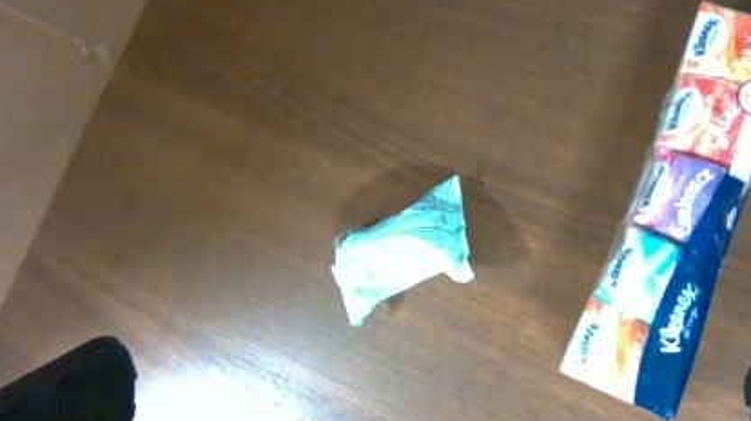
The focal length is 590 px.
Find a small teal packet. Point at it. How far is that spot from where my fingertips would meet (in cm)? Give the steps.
Where the fingertips would meet: pixel (457, 369), depth ≈ 9.5 cm
Small teal packet: pixel (392, 253), depth ≈ 43.8 cm
Forward = object depth − fingertip depth = 43.8 − 9.5 = 34.3 cm
Right of the fingertips ≈ -5.2 cm
Down from the fingertips ≈ 3.5 cm
Straight-line distance = √(forward² + right² + down²) = √(34.3² + (-5.2)² + 3.5²) = 34.9 cm
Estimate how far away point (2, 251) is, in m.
0.568
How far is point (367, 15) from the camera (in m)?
0.536
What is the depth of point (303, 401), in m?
0.476
